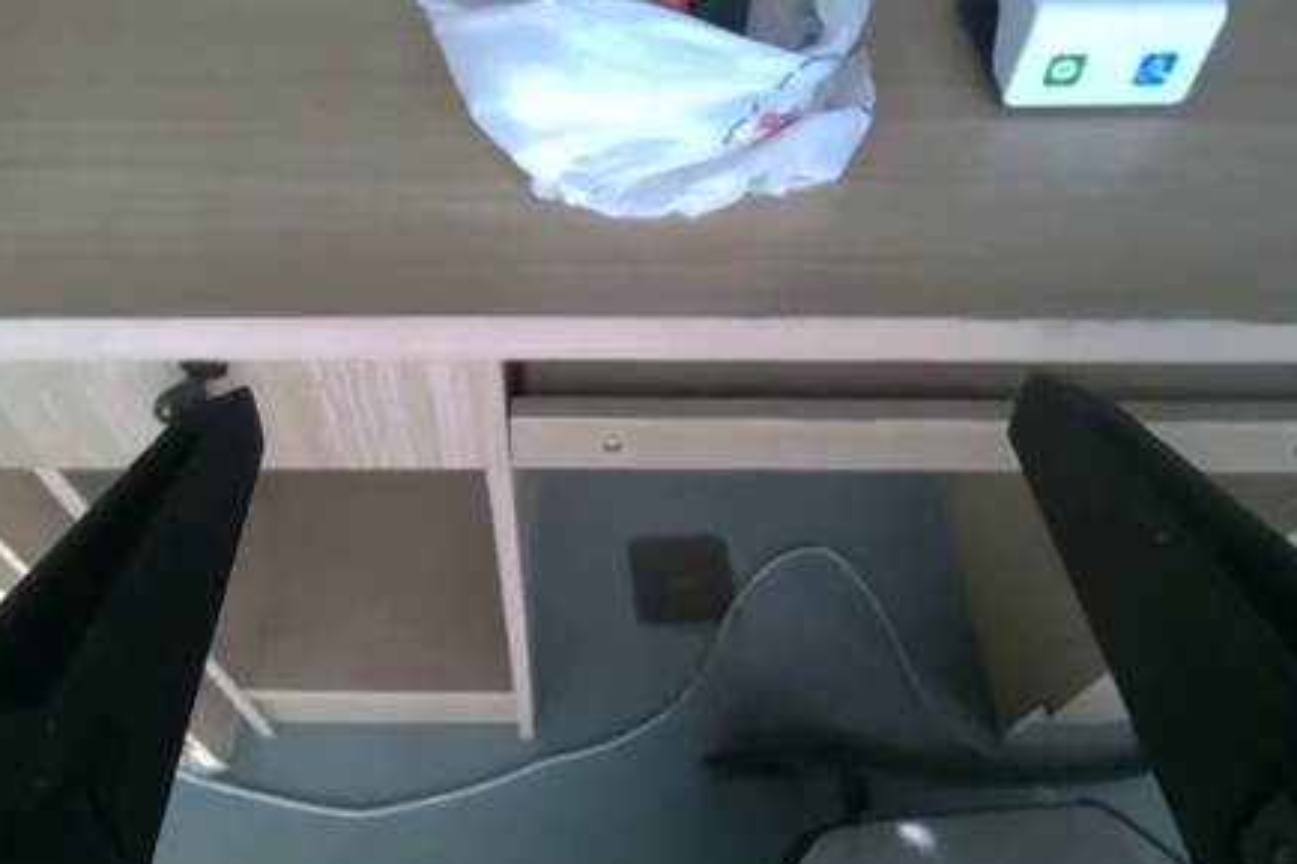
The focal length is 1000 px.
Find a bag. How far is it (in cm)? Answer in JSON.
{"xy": [655, 115], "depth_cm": 41.7}
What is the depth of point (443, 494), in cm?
107.2
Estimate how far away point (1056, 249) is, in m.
0.449
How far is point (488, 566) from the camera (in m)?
1.023
